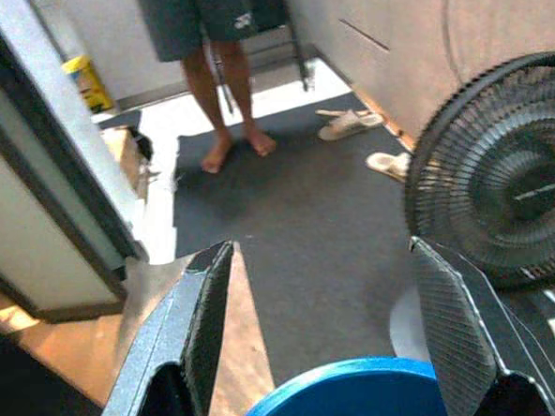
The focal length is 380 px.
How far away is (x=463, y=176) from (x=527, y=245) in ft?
0.50

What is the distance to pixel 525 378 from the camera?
0.06 metres

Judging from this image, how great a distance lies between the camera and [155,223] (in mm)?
1353

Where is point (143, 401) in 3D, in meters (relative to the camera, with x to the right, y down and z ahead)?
(-0.022, 0.032, 0.064)

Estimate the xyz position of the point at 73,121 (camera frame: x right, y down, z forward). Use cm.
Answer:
(-54.0, -23.0, 100.4)

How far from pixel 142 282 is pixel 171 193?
0.44 meters

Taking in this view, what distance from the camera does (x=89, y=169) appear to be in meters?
1.01

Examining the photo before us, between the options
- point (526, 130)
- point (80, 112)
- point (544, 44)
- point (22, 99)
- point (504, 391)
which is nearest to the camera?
point (504, 391)

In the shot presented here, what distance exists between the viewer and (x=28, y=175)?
0.81 m

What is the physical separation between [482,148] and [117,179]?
3.354 ft

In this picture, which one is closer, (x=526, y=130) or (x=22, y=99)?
(x=526, y=130)

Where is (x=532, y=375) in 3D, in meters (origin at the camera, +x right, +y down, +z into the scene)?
(0.042, 0.028, 0.064)

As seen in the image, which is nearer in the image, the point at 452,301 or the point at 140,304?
the point at 452,301

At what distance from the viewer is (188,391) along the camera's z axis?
0.07 m

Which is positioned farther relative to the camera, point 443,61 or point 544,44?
point 443,61

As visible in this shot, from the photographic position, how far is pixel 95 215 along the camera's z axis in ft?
3.41

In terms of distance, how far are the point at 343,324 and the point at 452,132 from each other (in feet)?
1.94

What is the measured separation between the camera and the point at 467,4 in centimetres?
81.8

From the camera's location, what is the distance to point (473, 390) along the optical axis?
74mm

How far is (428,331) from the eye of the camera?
3.89 inches

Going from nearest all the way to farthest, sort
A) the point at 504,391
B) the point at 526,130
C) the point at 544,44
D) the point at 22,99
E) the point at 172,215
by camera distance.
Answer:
the point at 504,391
the point at 526,130
the point at 544,44
the point at 22,99
the point at 172,215

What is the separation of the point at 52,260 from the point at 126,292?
211 millimetres

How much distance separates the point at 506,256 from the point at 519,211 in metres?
0.07
